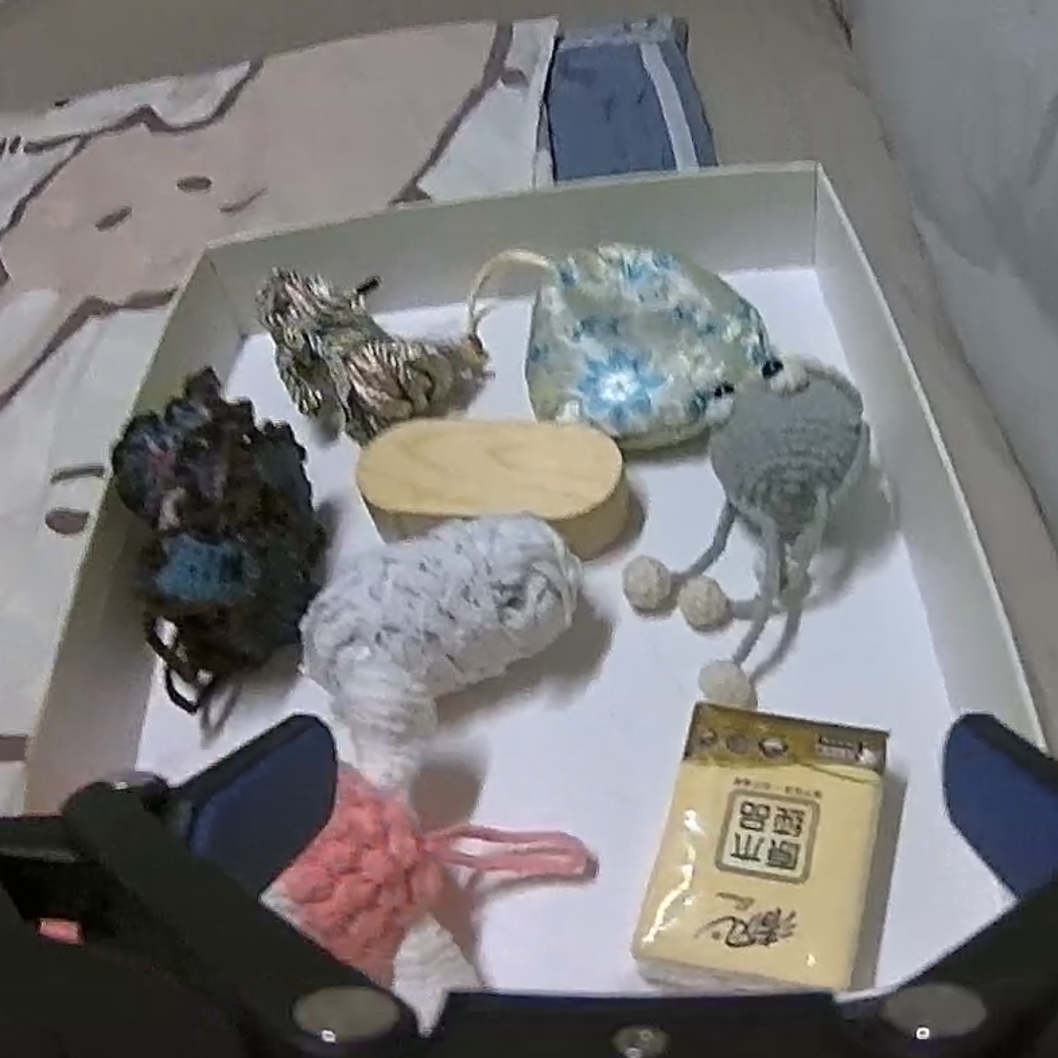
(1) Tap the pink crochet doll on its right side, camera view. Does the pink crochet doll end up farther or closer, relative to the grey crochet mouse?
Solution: farther
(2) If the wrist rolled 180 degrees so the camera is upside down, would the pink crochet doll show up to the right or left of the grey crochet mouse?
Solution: right
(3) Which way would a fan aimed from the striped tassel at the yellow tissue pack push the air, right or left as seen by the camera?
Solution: right
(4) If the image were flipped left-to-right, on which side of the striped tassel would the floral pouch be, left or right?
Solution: left
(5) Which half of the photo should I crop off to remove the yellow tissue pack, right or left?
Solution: right
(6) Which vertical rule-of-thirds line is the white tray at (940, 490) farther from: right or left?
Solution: left
